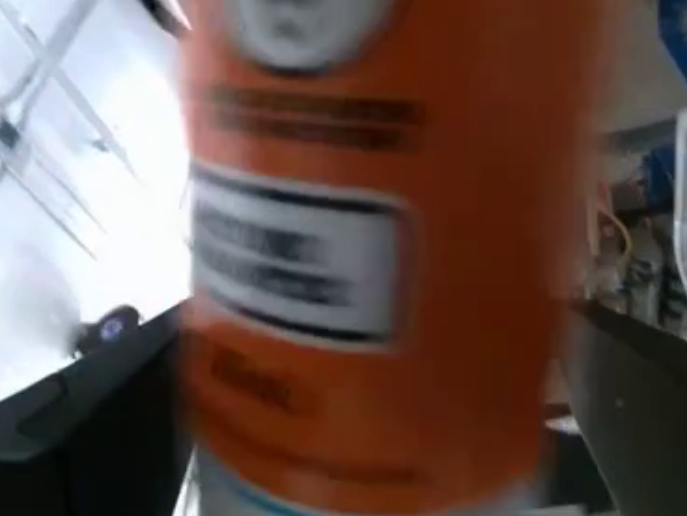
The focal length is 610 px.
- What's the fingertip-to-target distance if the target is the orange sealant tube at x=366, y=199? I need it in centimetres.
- 4.5 cm
